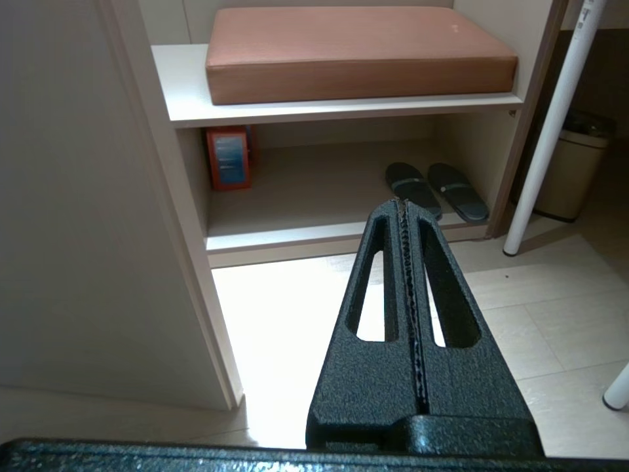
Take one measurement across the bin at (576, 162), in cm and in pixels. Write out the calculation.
Real size ≈ 32.5 cm
Endpoints: (556, 218), (594, 114)
Size in the image = √((594 − 556)² + (218 − 114)²) = 111 px
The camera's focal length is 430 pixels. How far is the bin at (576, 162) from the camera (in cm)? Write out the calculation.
Depth = focal length × real size / size in the image = 430 × 32.5 / 111 = 125.9 cm
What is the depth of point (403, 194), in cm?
126.5
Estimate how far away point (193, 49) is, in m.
1.142
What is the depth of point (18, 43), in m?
0.399
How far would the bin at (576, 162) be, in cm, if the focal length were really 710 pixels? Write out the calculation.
Depth = focal length × real size / size in the image = 710 × 32.5 / 111 = 207.9 cm
